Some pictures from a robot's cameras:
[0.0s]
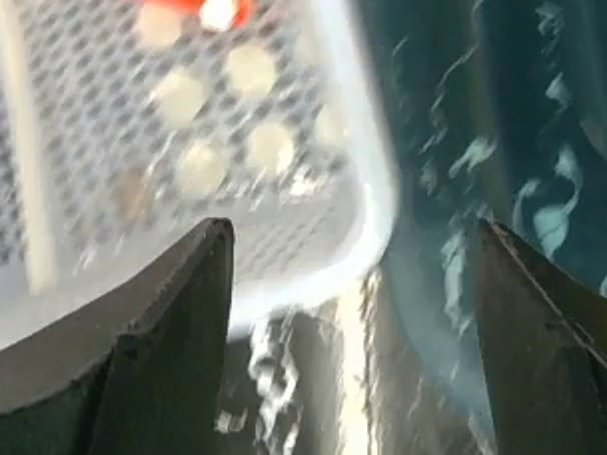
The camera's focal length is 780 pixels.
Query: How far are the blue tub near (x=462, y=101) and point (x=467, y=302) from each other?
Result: Approximately 0.095 meters
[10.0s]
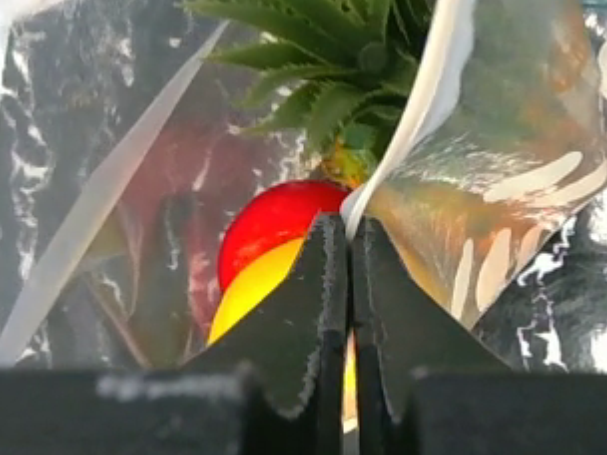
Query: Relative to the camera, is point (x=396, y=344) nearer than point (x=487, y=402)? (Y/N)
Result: N
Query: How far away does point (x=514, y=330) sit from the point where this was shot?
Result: Approximately 0.372 meters
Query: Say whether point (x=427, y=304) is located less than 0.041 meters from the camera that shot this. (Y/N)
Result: N
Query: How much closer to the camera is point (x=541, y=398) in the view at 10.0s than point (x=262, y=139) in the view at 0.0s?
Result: 0.356 meters
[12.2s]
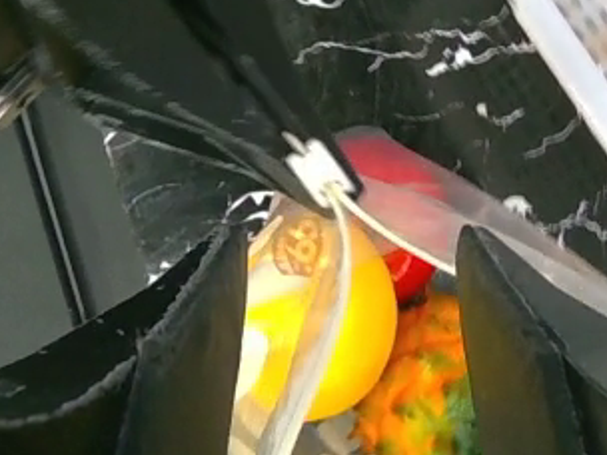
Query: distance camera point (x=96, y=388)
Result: Approximately 0.076 meters
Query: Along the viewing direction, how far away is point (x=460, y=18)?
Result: Approximately 0.418 meters
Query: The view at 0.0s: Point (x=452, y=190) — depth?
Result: Approximately 0.367 meters
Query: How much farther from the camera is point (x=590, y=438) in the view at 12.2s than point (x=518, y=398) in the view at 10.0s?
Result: 0.028 meters
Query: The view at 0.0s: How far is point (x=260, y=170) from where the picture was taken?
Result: Approximately 0.394 meters
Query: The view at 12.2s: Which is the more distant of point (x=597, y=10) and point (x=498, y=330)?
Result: Point (x=597, y=10)
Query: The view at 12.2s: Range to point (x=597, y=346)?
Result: Approximately 0.085 meters
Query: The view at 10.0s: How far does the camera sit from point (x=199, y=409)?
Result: Approximately 0.040 meters
